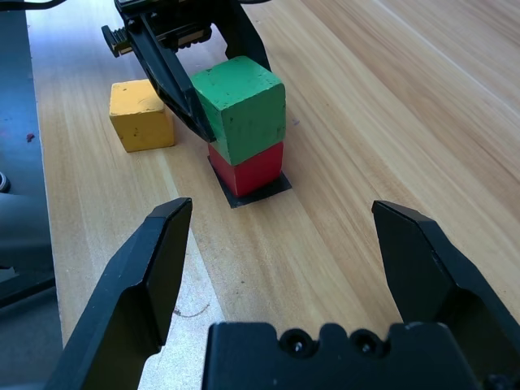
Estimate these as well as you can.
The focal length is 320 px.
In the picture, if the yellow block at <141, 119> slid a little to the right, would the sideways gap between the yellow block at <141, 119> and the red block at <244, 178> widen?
no
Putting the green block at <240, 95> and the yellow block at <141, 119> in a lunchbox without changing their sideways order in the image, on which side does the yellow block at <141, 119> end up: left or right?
left
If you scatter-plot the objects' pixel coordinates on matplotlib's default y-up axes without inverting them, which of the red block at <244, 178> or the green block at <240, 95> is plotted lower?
the green block
